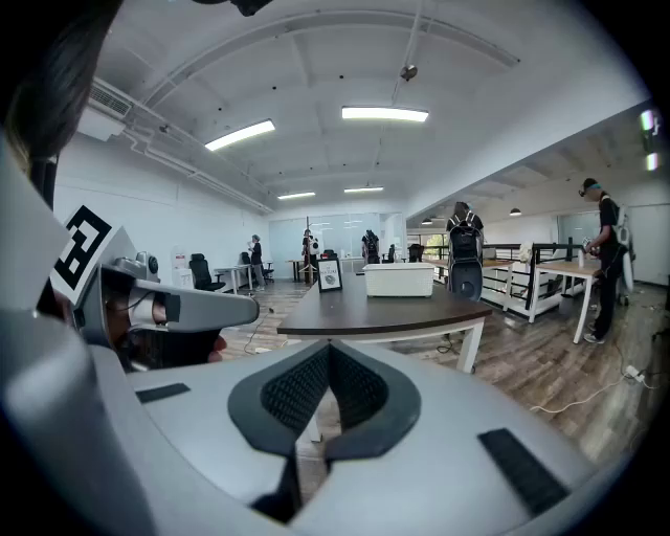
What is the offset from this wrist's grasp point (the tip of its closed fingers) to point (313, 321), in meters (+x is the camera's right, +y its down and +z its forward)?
(-0.058, 0.154, 0.434)

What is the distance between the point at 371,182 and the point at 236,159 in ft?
14.49

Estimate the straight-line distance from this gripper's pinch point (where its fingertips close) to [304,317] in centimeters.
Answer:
50.6

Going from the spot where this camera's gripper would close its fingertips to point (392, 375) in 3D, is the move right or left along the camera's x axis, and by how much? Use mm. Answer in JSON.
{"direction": "right", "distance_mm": 35}

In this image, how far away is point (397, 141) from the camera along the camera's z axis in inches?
124.58

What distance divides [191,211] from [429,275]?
4412mm

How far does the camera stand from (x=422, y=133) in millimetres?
2708

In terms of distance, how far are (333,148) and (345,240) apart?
295.5cm

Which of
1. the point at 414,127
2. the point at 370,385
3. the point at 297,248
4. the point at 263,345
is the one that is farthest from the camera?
the point at 297,248

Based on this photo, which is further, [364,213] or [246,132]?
[364,213]

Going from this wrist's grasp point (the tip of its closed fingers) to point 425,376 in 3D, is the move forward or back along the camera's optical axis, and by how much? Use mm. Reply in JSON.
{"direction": "back", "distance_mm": 48}

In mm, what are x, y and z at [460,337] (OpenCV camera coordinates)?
(1433, 828, 1393)

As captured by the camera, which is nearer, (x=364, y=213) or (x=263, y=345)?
(x=263, y=345)

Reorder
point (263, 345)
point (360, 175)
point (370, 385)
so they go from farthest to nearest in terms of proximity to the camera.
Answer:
point (360, 175)
point (263, 345)
point (370, 385)

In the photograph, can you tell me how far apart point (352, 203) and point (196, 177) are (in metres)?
4.70

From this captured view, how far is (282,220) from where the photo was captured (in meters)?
5.83

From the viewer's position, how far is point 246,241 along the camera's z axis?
15.752ft

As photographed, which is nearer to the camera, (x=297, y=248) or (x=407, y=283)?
(x=407, y=283)

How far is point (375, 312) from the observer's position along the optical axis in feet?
1.92

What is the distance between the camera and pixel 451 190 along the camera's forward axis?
9.453 feet

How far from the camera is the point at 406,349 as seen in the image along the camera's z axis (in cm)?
139.4

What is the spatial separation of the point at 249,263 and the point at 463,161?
19.976 ft

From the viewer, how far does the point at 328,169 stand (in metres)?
4.57

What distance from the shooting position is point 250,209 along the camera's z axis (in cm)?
507.6

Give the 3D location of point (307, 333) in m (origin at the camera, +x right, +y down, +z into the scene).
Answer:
(-0.080, 0.227, 0.487)

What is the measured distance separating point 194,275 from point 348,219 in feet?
15.84

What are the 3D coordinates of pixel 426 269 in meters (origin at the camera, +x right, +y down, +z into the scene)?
(0.438, 0.027, 0.669)
